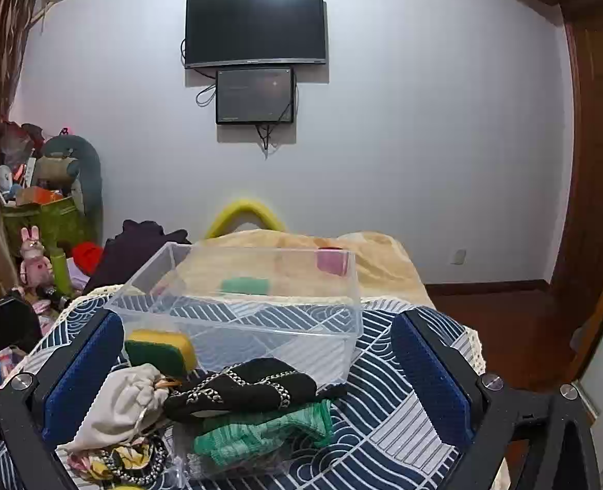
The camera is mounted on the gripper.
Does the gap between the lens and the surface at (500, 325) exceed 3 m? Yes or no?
no
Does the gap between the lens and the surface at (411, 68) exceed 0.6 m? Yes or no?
yes
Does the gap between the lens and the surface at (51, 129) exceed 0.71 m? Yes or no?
yes
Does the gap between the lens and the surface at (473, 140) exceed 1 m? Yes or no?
yes
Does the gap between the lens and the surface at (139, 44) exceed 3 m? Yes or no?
no
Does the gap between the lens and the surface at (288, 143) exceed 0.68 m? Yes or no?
yes
